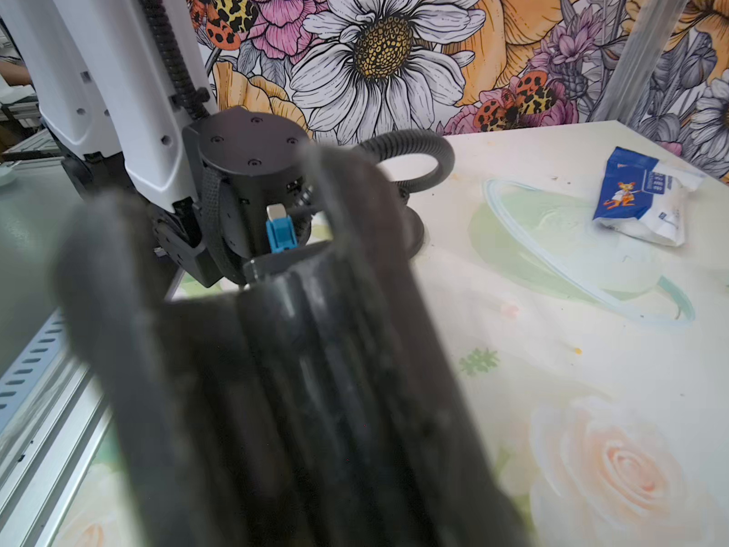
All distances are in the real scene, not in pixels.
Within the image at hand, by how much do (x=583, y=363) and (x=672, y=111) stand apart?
20.54 inches

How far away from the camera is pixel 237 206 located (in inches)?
6.22

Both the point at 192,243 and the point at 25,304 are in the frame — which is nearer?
the point at 192,243

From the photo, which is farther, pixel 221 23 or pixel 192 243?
pixel 221 23

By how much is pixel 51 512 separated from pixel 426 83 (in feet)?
2.229

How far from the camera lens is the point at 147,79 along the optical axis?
0.560 ft

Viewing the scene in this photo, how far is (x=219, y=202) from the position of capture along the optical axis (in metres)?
0.160

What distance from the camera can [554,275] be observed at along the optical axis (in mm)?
333

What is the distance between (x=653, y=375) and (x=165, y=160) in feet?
1.277

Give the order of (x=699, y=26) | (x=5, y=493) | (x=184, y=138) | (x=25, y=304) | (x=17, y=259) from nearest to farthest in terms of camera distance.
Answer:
(x=184, y=138) < (x=5, y=493) < (x=25, y=304) < (x=17, y=259) < (x=699, y=26)

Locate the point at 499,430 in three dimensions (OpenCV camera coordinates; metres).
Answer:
(0.100, 0.109, 0.226)

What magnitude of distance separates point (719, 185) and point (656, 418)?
0.390 m

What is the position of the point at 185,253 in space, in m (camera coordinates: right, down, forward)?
(-0.129, -0.013, 0.216)

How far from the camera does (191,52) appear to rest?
0.177 metres

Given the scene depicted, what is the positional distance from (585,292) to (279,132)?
1.045ft

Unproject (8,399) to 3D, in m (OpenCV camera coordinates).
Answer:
(-0.320, 0.105, 0.261)

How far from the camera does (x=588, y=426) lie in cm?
22.6

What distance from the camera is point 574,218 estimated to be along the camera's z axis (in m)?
0.399

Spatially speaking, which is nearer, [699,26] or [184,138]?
[184,138]

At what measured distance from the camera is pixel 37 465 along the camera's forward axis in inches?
8.75

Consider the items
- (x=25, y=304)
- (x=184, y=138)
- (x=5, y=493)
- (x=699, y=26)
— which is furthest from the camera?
(x=699, y=26)

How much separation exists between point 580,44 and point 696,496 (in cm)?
62.5

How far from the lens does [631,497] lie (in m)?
0.195
